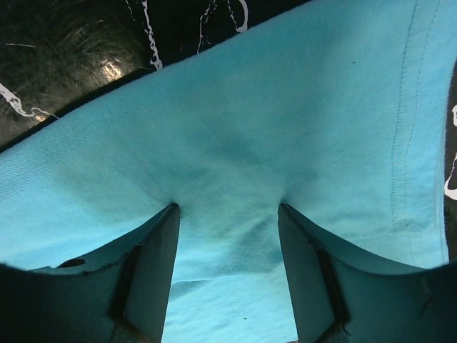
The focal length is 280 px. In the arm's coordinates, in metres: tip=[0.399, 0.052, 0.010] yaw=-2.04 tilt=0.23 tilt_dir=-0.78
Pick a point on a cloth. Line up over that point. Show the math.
Cloth: at (313, 112)
Where the gripper would land: (228, 210)
Error right in the image ≈ 0.036 m
Error up in the image ≈ 0.055 m
Image right, in the arm's axes = (cos(yaw), sin(yaw)) = (cos(-2.04), sin(-2.04)) = (-0.452, -0.892)
Image up, in the arm's axes = (-sin(yaw), cos(yaw)) = (0.892, -0.452)
Move = error right × image right + error up × image up = 0.036 × (-0.452, -0.892) + 0.055 × (0.892, -0.452) = (0.033, -0.057) m
Goal = tip + move = (0.399, 0.052) + (0.033, -0.057) = (0.432, -0.005) m
Distance to move = √(0.033² + (-0.057)²) = 0.066 m
Already lined up (within 0.02 m)? 0.066 ≥ 0.02, so no
